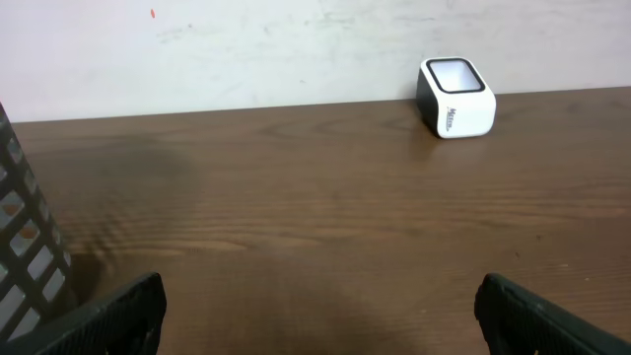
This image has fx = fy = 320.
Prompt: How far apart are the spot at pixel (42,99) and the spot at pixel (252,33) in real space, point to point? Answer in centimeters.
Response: 38.0 centimeters

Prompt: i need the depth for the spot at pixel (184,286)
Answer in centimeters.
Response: 27.8 centimeters

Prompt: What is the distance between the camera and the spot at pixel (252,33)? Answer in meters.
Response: 0.518 meters

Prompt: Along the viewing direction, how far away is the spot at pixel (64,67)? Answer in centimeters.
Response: 51.7 centimeters

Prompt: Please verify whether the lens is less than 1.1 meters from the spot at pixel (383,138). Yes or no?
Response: yes

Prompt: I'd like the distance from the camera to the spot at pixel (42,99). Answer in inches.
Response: 21.3 inches

